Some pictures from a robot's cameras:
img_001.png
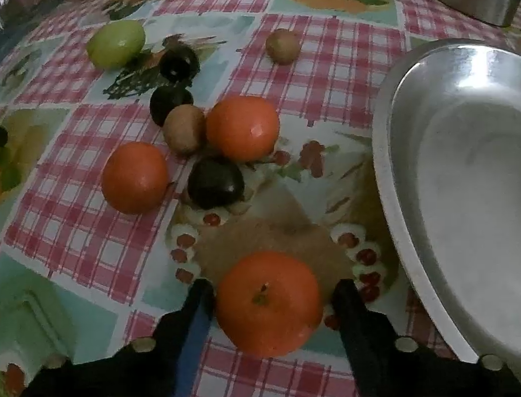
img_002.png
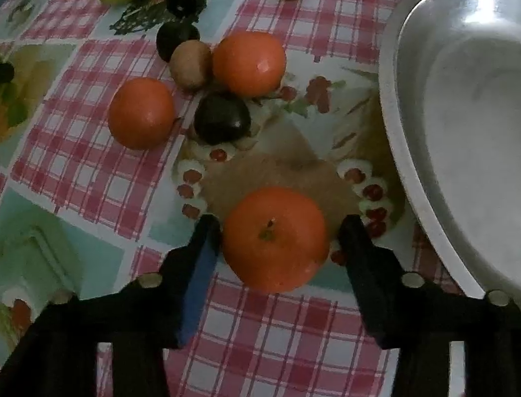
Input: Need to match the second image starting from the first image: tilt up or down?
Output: down
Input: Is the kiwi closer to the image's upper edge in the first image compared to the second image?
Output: no
